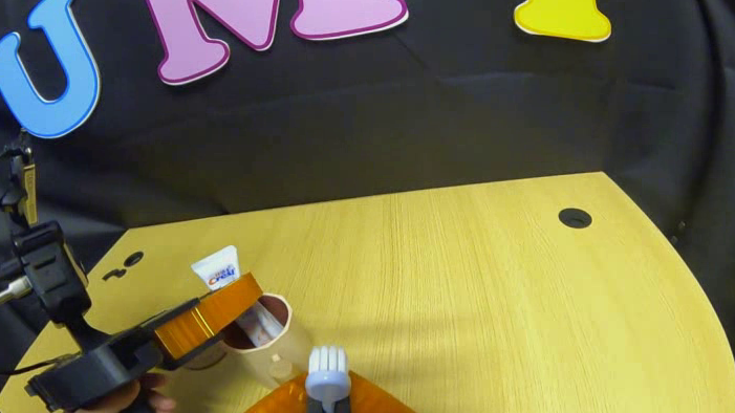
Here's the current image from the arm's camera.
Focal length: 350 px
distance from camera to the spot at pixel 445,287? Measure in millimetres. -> Roughly 372 mm.
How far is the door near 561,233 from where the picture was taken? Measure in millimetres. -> Not in this picture.
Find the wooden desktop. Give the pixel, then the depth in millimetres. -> 490,314, 321 mm
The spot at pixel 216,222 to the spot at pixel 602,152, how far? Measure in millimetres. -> Roughly 744 mm.
